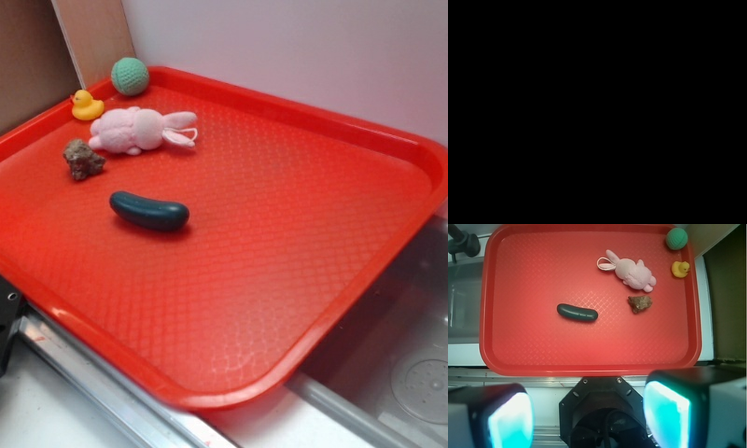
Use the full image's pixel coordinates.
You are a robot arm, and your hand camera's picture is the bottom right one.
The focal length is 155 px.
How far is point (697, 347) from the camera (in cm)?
27.5
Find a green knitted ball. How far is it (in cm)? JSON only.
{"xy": [677, 238], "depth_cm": 27.4}
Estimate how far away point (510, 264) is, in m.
0.294
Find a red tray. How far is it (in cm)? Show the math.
Location: (517, 350)
Endpoints: (481, 300), (697, 300)
Apparent span = 697 - 481 = 216 px
Physical span ≈ 40.9 cm
Distance = focal length × physical span / apparent span = 155 × 40.9 / 216 = 29.3 cm
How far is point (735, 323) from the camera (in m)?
0.257
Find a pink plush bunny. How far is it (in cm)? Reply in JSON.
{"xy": [632, 271], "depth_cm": 26.7}
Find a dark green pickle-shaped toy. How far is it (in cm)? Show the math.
Location: (577, 312)
Endpoints: (557, 308), (597, 317)
Apparent span = √((597 - 557)² + (317 - 308)²) = 41 px
Physical span ≈ 7.3 cm
Distance = focal length × physical span / apparent span = 155 × 7.3 / 41 = 27.6 cm
